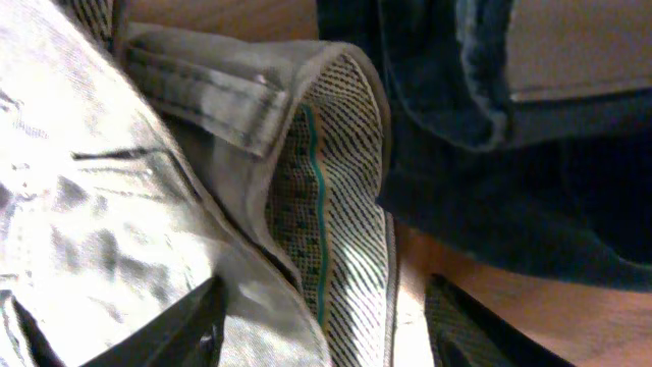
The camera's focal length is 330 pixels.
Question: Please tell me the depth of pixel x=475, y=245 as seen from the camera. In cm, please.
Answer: about 8.2 cm

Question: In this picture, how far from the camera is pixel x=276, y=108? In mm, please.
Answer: about 70 mm

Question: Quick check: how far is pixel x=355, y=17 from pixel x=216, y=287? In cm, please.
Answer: about 7.9 cm

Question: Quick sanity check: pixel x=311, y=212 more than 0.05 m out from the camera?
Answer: yes

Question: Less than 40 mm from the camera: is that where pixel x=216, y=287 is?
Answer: no

